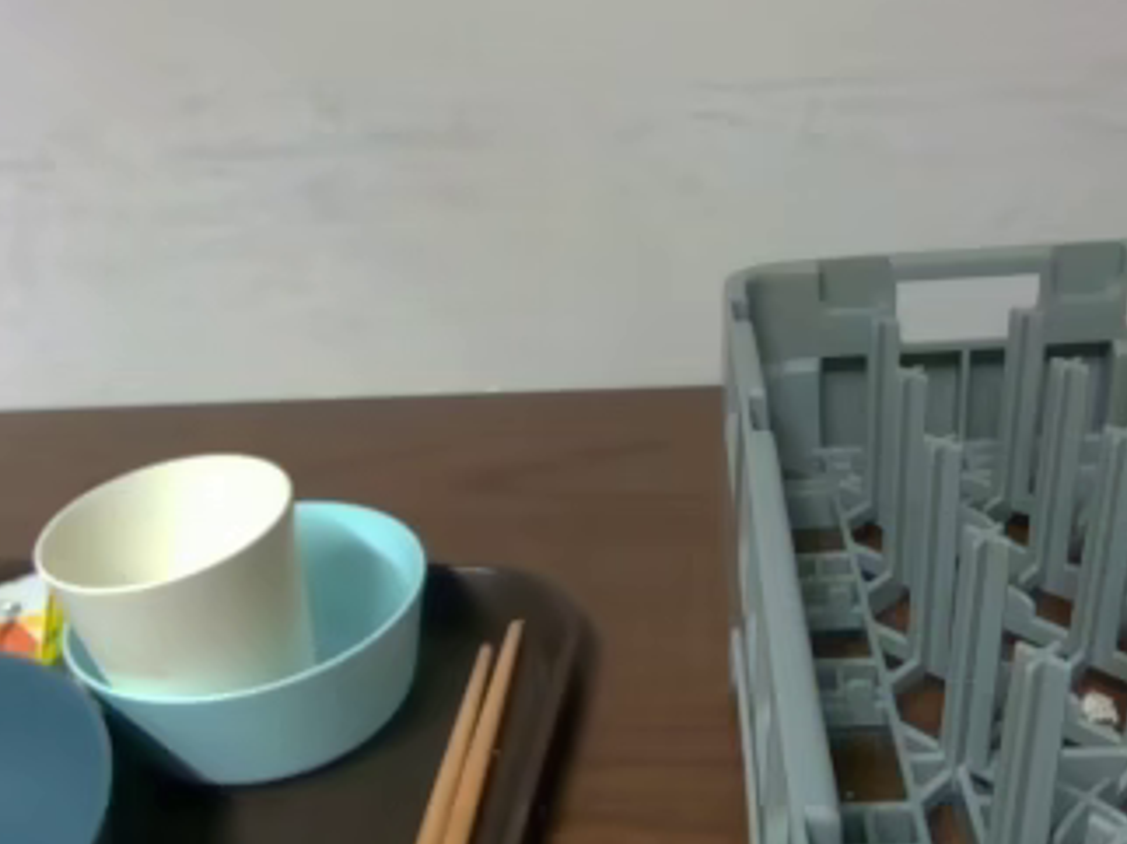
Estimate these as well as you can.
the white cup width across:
0.066 metres
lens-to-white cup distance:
0.361 metres
